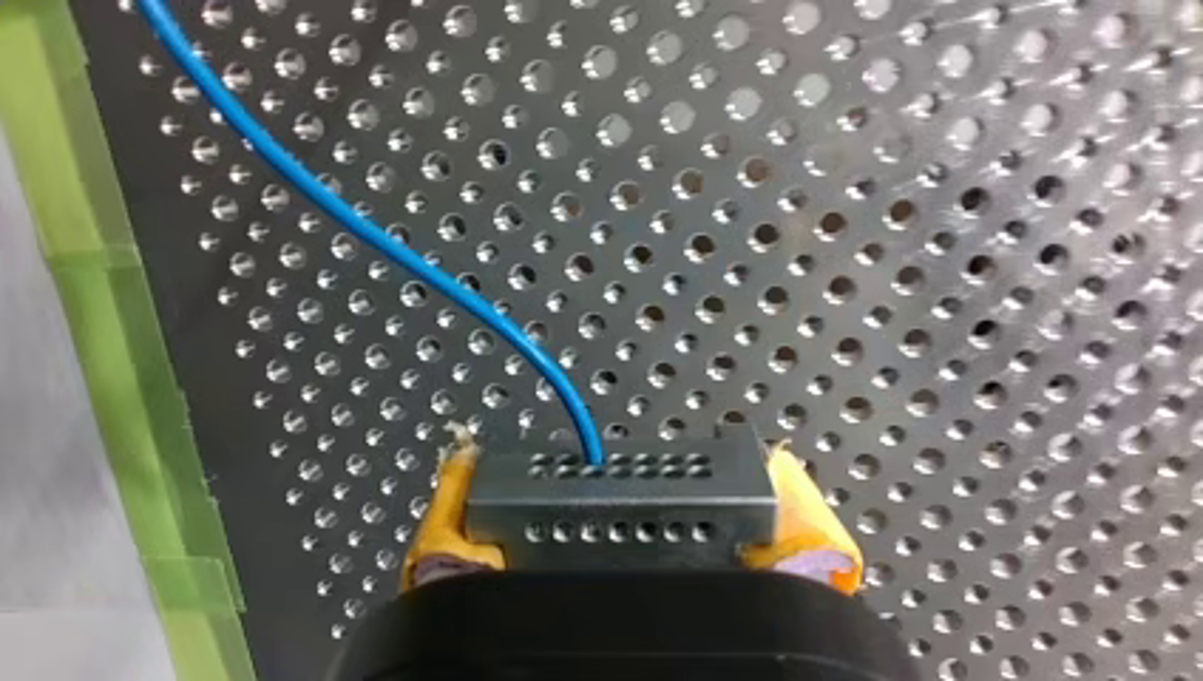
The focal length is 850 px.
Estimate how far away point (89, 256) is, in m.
0.31
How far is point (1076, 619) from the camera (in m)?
0.28
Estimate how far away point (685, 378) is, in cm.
28.4
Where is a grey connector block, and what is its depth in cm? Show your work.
Pixel: (662, 509)
Edges: (468, 509), (771, 494)
Size in pixels = sqrt((771 - 468)**2 + (509 - 494)**2) = 303 px
Real size ~ 4.0 cm
Depth = focal length * real size / size in pixels = 850 * 4.0 / 303 = 11.2 cm
